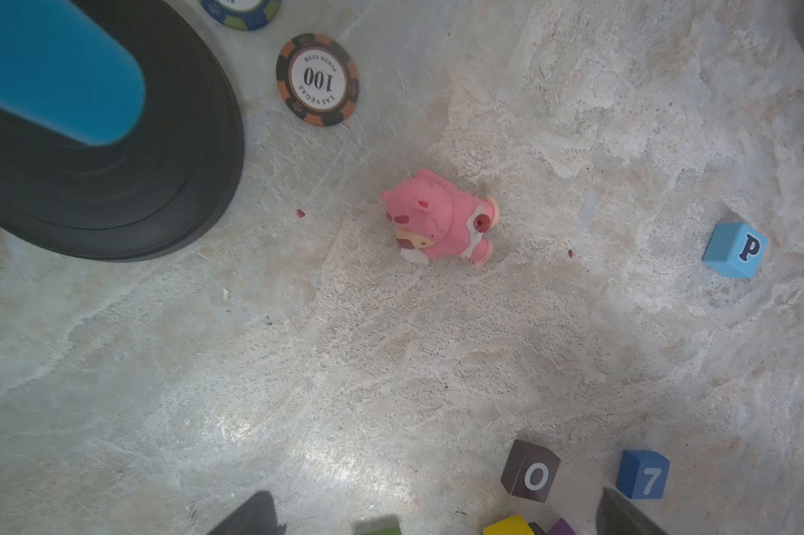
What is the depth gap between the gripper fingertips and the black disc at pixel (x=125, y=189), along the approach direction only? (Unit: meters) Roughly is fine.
0.09 meters
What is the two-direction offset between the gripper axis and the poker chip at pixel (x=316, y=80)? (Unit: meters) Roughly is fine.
0.06 meters left, 0.11 meters up
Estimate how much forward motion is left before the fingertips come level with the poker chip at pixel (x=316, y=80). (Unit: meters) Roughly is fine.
0.14 meters
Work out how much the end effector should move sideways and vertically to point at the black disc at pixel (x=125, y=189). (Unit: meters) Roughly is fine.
0.13 meters left, 0.07 meters up
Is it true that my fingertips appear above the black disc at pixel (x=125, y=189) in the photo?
no
